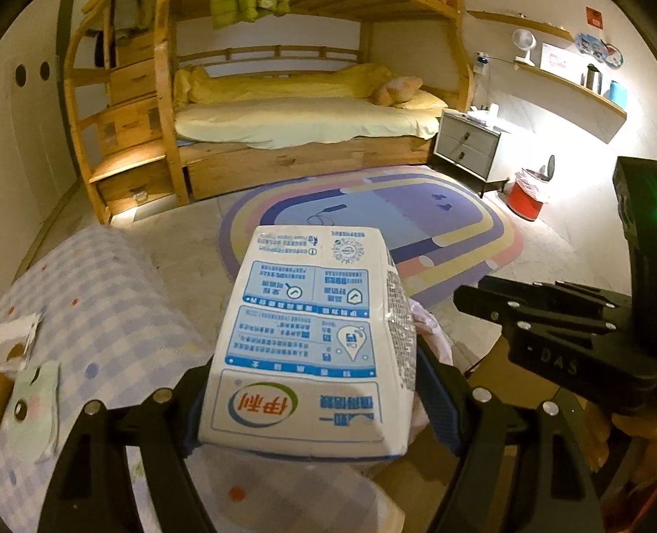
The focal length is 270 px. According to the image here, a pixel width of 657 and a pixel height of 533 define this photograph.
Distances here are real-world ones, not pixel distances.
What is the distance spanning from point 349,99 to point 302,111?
2.802 feet

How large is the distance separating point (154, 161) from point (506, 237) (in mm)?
1751

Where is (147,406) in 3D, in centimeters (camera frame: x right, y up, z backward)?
(-5.5, -4.2, -5.8)

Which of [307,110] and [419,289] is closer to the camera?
[419,289]

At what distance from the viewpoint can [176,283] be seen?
75.8cm

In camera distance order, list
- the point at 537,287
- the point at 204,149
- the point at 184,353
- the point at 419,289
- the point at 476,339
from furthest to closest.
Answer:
the point at 204,149, the point at 419,289, the point at 476,339, the point at 184,353, the point at 537,287

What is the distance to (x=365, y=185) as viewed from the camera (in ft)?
4.324

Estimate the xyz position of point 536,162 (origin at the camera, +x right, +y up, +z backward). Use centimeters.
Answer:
(135.1, 68.8, -123.3)

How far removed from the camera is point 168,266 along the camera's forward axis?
0.812 meters

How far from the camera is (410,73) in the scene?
1.822 meters

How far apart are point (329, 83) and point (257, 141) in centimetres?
142.6

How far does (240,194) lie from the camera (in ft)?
3.886

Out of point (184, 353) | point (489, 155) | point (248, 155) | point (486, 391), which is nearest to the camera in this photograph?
point (486, 391)

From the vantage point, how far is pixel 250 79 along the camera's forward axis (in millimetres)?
1780

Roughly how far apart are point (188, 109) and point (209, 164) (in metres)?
0.453

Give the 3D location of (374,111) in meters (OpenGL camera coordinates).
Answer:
(0.285, 0.951, -1.411)

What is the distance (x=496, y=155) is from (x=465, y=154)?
211 millimetres

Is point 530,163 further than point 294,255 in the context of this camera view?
Yes

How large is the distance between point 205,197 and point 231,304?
1.229 m

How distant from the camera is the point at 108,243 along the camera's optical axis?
25.9 cm

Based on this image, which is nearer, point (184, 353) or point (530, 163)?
point (184, 353)

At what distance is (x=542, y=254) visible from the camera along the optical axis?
41.00 inches

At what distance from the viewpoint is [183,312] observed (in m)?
0.680
